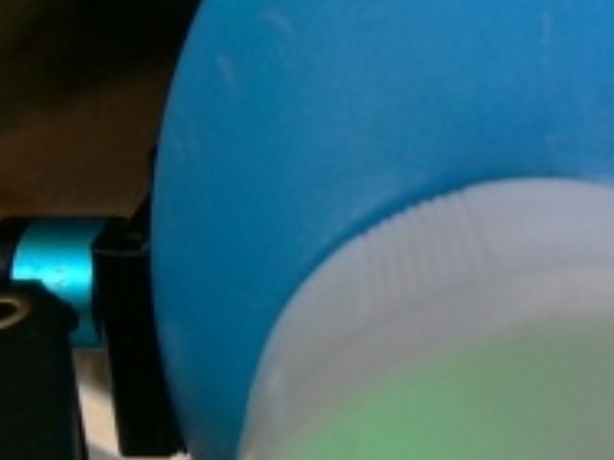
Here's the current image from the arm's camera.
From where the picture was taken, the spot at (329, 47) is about 78 mm away.
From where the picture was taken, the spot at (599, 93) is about 75 mm away.
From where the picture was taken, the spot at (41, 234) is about 103 mm away.
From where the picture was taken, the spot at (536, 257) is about 62 mm away.
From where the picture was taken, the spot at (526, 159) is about 74 mm away.
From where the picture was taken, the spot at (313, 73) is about 79 mm away.
